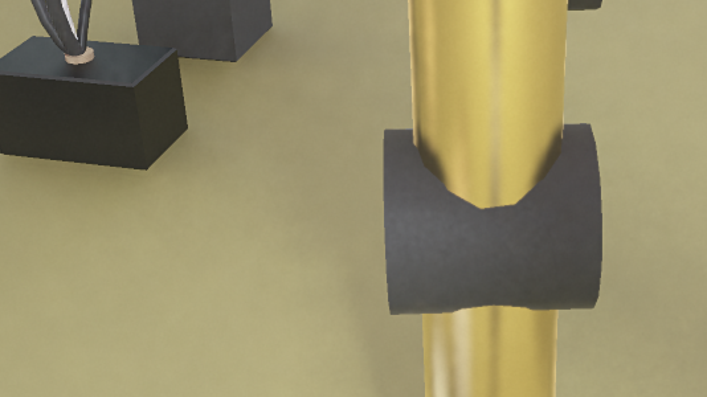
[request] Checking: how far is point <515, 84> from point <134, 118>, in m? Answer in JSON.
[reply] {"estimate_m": 0.545}
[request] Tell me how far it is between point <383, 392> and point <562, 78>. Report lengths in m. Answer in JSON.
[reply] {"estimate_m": 0.307}
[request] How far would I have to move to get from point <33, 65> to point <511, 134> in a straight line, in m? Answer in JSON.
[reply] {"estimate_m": 0.598}
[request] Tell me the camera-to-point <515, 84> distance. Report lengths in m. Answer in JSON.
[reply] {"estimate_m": 0.390}
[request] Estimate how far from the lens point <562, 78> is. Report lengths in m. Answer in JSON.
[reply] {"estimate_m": 0.404}
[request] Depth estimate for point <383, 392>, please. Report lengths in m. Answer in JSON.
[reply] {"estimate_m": 0.669}
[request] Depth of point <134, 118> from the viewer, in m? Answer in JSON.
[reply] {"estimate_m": 0.892}
